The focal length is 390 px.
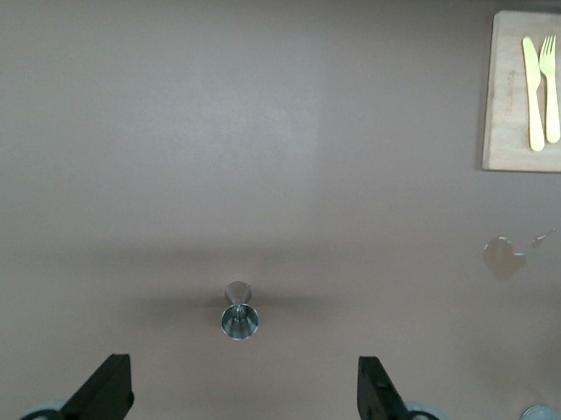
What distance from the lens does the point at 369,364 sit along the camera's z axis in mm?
149

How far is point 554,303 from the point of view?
668mm

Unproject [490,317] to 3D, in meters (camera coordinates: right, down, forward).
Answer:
(0.357, 0.183, 0.655)

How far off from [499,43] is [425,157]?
0.657ft

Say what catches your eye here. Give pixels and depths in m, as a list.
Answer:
- silver hourglass jigger (239, 312): 0.518 m

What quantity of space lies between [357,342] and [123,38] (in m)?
0.580

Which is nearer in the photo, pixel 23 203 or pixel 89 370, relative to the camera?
pixel 23 203

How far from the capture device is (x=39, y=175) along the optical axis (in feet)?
1.757

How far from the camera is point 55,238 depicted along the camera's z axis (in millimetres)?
548

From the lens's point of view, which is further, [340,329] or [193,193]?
[340,329]

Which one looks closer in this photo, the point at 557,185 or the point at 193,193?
the point at 193,193

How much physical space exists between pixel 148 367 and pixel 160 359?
2.2cm

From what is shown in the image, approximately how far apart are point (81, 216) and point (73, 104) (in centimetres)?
15.9

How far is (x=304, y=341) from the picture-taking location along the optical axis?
0.616 meters

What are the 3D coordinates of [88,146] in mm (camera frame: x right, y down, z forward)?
(-274, -90, 540)

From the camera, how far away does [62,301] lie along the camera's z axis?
55.9cm

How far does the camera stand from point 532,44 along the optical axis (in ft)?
1.941

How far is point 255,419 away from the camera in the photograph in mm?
619
